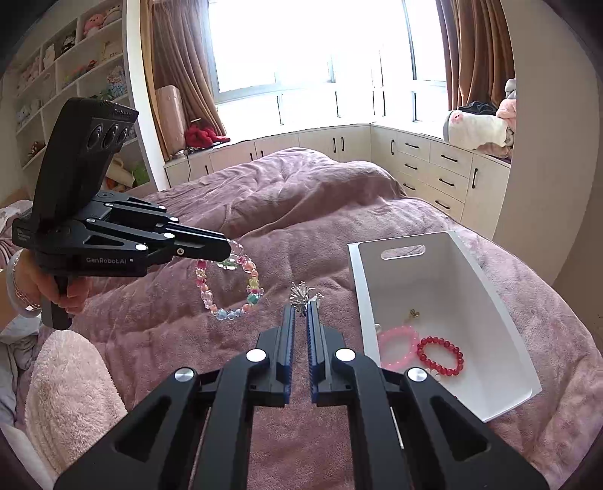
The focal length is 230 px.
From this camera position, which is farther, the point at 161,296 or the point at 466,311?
the point at 161,296

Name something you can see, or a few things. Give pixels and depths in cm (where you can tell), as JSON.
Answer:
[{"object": "red bead bracelet", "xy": [440, 356]}, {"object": "pink bracelet", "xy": [397, 346]}, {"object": "multicoloured bead bracelet", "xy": [230, 288]}, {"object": "fluffy pale pink throw", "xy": [71, 384]}, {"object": "white bin", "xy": [354, 286]}, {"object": "spiky silver brooch", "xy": [301, 296], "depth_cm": 14.0}]

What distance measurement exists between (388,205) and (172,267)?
0.562 metres

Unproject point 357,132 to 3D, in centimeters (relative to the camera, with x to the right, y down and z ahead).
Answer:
(50.4, -106.2, 183.5)

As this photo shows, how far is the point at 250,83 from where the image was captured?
5.932ft

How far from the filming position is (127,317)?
0.377 meters

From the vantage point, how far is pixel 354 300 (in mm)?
379

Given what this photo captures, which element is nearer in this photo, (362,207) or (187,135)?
(362,207)

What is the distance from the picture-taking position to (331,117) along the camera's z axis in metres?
2.296

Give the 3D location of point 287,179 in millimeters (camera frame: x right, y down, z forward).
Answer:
(-50, -252, 795)

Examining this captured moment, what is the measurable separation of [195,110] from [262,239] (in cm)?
183.4

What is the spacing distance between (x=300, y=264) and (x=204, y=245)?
0.305 metres

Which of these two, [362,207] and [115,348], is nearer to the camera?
[115,348]

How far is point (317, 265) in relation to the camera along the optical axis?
1.471 feet

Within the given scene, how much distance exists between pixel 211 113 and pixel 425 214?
1.969 meters

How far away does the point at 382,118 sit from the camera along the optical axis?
2.205 m

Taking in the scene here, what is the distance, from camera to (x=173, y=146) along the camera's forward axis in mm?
1501

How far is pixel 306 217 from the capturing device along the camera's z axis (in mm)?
579
